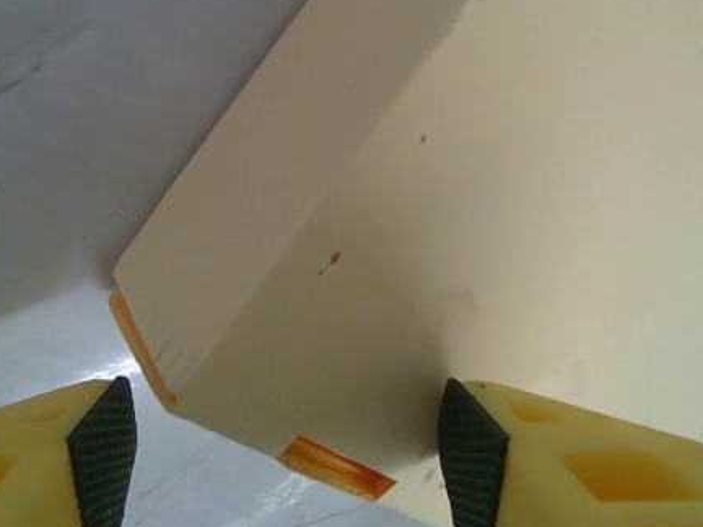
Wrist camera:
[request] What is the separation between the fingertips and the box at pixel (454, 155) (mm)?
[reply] 44 mm
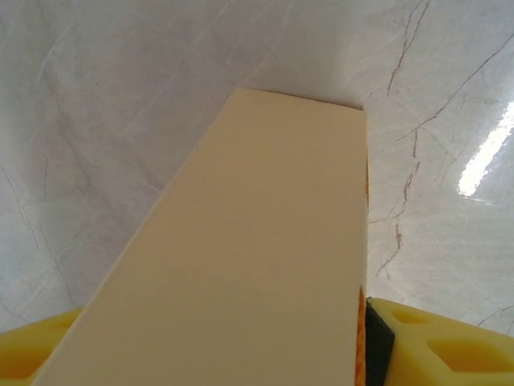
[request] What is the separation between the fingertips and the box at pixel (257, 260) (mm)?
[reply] 29 mm
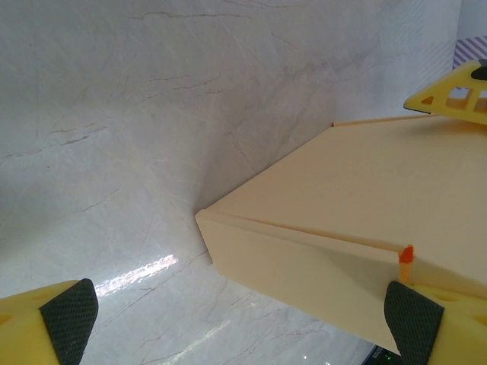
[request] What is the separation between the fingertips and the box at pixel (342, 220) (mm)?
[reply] 50 mm
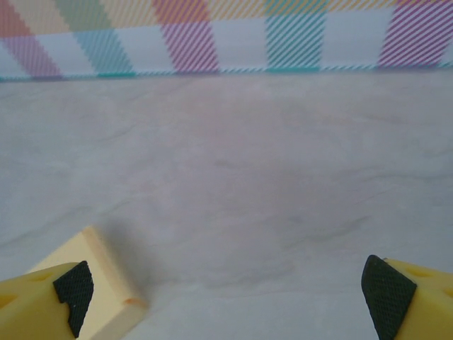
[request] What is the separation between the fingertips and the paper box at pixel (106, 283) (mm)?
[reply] 207 mm
